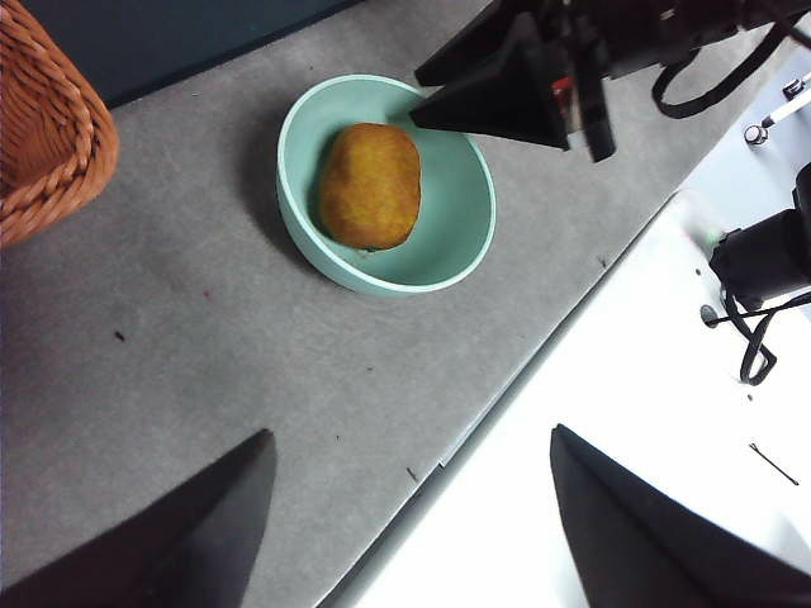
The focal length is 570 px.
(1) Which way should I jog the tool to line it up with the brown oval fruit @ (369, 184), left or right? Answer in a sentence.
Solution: To grasp the brown oval fruit @ (369, 184), the jaws have to slide left.
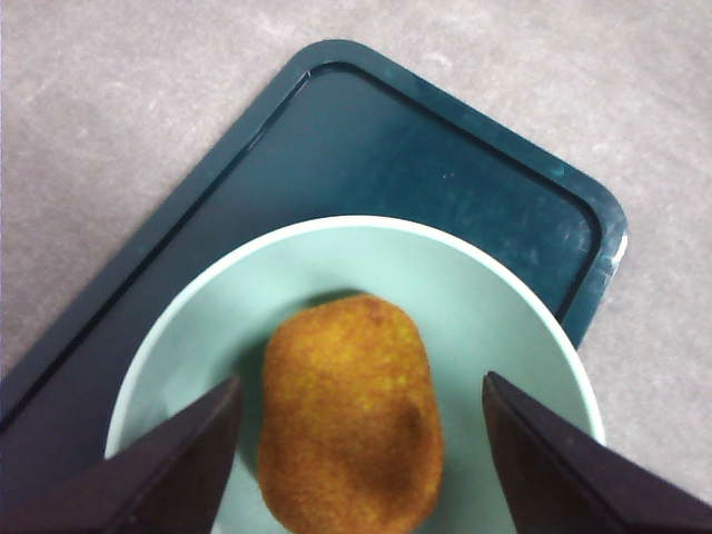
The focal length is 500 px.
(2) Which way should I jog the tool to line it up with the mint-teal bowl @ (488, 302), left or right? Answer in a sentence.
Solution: To grasp the mint-teal bowl @ (488, 302), the jaws have to slide right.
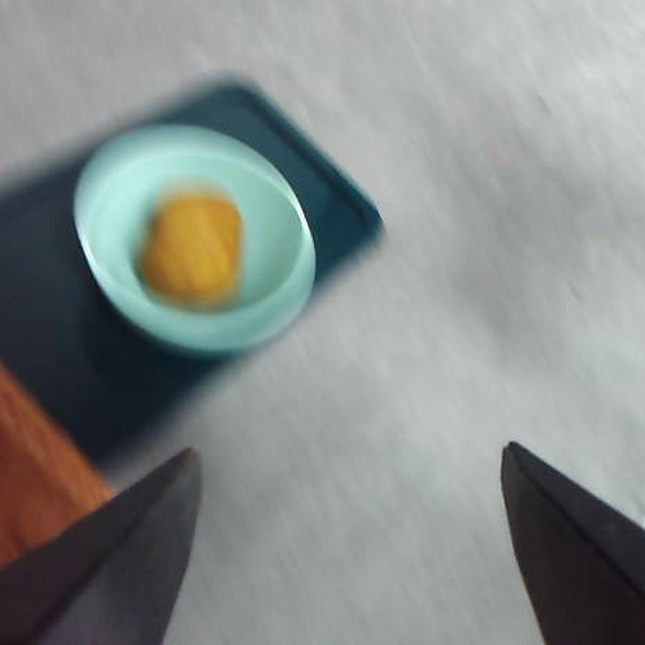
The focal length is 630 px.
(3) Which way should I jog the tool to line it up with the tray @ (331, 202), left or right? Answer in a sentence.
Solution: To grasp the tray @ (331, 202), the jaws have to slide left.
